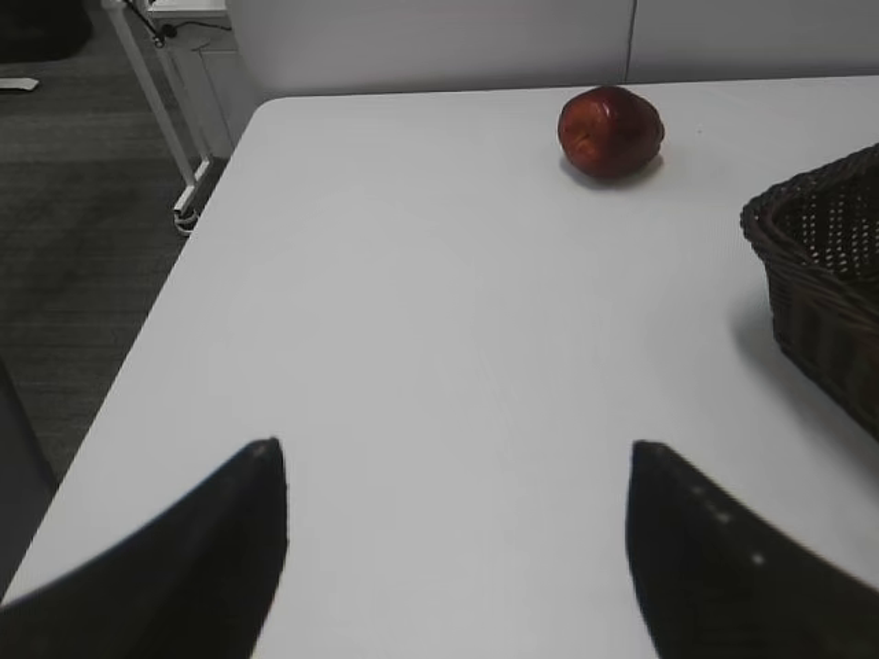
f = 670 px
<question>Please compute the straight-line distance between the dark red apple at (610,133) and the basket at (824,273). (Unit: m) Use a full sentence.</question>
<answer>A string stretched from the dark red apple at (610,133) to the basket at (824,273) would measure 0.22 meters.</answer>
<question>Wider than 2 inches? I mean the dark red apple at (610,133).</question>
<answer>yep</answer>
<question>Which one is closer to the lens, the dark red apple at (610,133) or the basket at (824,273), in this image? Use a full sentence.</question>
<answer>In this photo, of the dark red apple at (610,133) and the basket at (824,273), the one closer to the camera is the basket.</answer>
